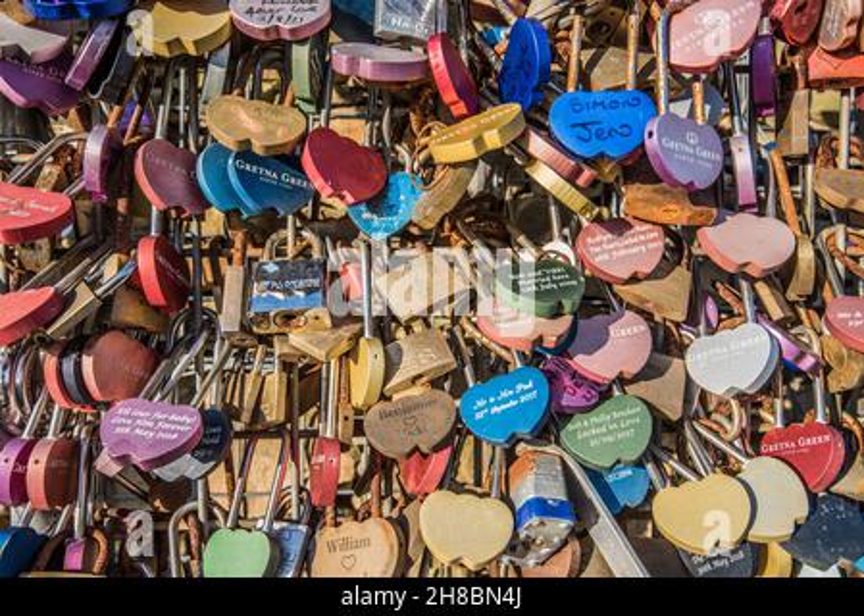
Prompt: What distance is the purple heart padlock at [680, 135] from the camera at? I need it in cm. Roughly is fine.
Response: The purple heart padlock at [680, 135] sits about 71 centimetres away.

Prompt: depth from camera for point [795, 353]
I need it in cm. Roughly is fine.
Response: 72 centimetres, roughly.

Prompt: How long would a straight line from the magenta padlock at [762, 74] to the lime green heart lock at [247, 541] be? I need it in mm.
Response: I get 357 millimetres.

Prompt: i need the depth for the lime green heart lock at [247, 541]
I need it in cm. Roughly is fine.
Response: Maybe 70 centimetres.

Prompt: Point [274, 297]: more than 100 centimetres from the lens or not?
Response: No

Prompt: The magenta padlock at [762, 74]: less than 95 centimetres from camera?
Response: Yes

